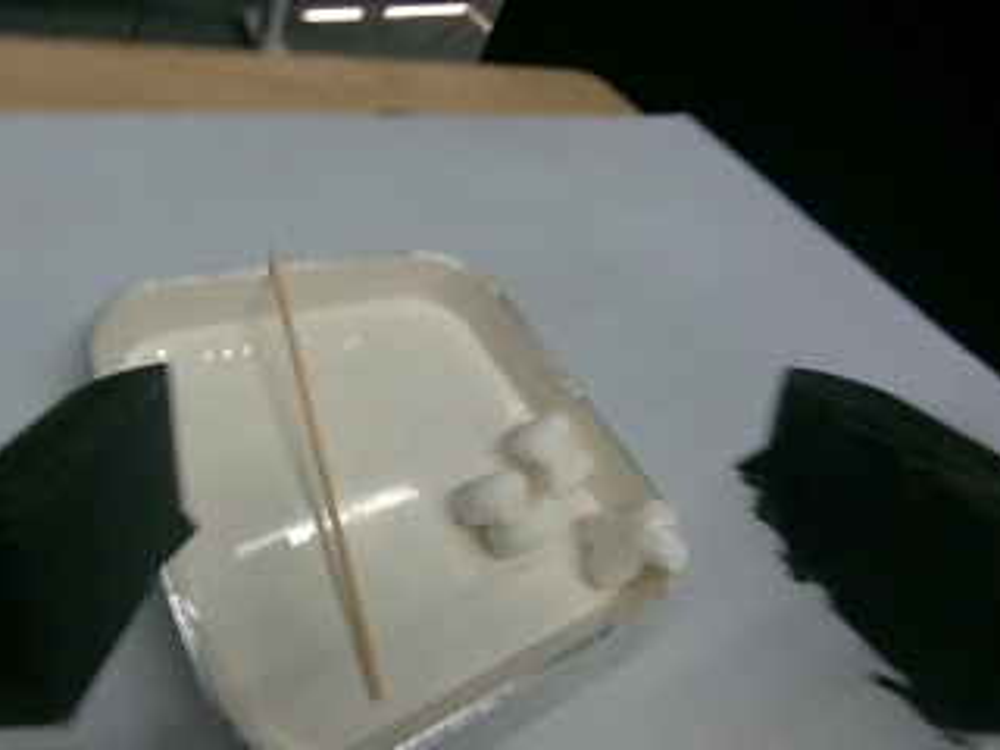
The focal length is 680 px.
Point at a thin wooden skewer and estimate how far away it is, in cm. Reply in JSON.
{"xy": [276, 273], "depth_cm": 23.4}
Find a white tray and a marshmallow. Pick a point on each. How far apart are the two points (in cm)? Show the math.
White tray: pixel (432, 367), depth ≈ 25.1 cm
Marshmallow: pixel (545, 451), depth ≈ 22.1 cm
Gap across the image ≈ 4.5 cm
Depth gap = 25.1 − 22.1 = 3.0 cm
Distance = √(gap across the image² + depth gap²) = √(4.5² + 3.0²) = 5.4 cm
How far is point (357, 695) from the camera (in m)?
0.169
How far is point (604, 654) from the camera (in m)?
0.200
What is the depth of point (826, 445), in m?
0.077
